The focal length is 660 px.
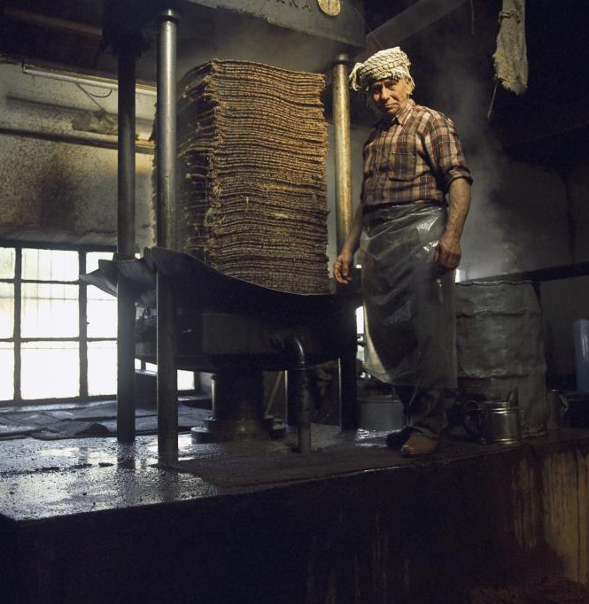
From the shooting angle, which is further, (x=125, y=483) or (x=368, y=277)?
(x=368, y=277)

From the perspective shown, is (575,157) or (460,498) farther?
(575,157)

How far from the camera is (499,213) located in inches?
428

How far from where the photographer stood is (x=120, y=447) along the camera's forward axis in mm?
3703

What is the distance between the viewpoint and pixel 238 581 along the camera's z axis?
2.46 m

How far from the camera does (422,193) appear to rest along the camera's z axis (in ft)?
11.2

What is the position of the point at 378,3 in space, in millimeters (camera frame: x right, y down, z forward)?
(838, -2971, 6560)

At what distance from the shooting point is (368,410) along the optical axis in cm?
601

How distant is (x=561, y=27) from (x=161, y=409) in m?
4.57

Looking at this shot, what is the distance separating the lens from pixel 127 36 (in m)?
4.10

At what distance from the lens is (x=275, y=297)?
3443mm

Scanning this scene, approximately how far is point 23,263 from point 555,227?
8.66 metres

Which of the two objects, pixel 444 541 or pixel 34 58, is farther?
pixel 34 58

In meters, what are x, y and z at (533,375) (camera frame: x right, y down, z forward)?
(1.40, 0.43, 3.97)

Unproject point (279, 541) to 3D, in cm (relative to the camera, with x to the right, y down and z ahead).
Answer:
(-6, 91, 256)

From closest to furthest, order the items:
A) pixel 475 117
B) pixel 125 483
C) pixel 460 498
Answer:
1. pixel 125 483
2. pixel 460 498
3. pixel 475 117

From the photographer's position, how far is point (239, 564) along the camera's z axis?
2.46 metres

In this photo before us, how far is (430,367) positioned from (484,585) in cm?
105

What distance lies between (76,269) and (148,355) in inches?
151

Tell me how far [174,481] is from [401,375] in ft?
4.35

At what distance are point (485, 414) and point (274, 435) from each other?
1.21m

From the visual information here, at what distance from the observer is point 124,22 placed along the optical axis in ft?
12.7

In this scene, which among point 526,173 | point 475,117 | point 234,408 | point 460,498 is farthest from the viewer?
point 526,173
